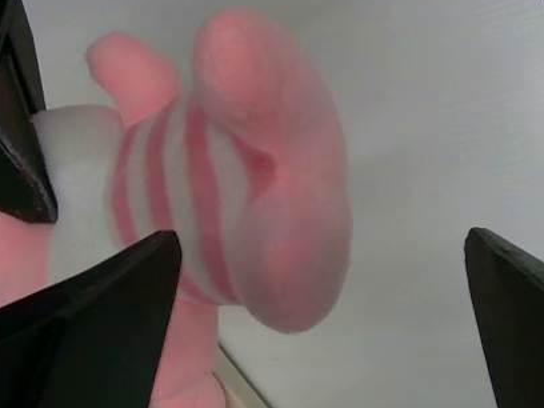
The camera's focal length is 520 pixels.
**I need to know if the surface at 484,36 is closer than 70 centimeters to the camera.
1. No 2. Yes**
2. Yes

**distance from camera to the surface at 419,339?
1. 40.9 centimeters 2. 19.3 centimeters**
1. 40.9 centimeters

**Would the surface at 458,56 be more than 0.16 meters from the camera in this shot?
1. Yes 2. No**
1. Yes

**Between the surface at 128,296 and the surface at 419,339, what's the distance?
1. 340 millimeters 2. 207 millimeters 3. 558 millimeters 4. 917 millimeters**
1. 340 millimeters

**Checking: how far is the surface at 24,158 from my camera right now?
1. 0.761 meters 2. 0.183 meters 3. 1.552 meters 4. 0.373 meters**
2. 0.183 meters

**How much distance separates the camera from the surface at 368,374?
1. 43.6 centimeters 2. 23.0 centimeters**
1. 43.6 centimeters

